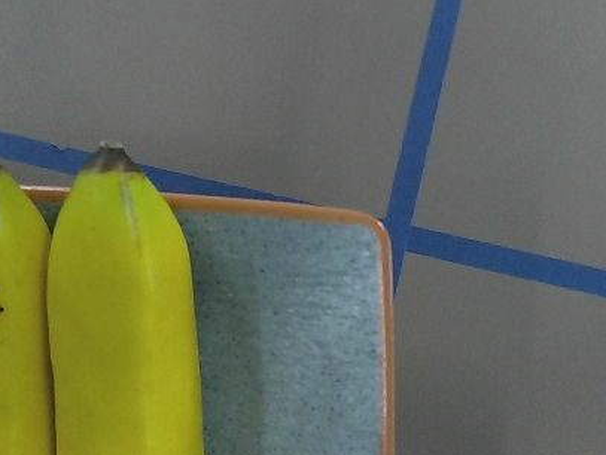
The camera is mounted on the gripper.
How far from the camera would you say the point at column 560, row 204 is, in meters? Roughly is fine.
Approximately 0.26 meters.
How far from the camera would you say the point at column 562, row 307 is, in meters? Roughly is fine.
Approximately 0.26 meters.
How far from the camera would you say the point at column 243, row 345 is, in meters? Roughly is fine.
Approximately 0.21 meters.
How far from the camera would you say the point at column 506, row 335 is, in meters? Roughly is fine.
Approximately 0.26 meters.
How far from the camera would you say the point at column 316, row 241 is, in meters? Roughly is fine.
Approximately 0.20 meters.
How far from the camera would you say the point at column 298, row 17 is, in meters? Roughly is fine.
Approximately 0.27 meters.
